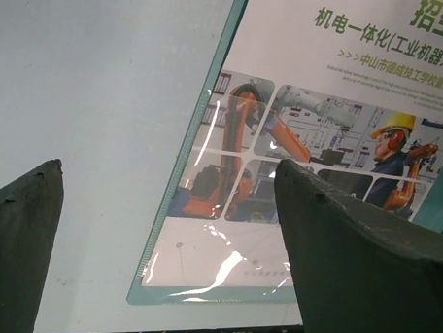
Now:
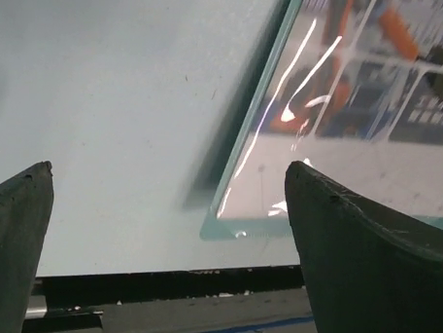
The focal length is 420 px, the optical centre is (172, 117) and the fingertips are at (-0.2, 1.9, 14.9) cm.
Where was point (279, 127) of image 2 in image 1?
[192, 211]
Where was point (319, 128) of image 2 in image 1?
[228, 212]
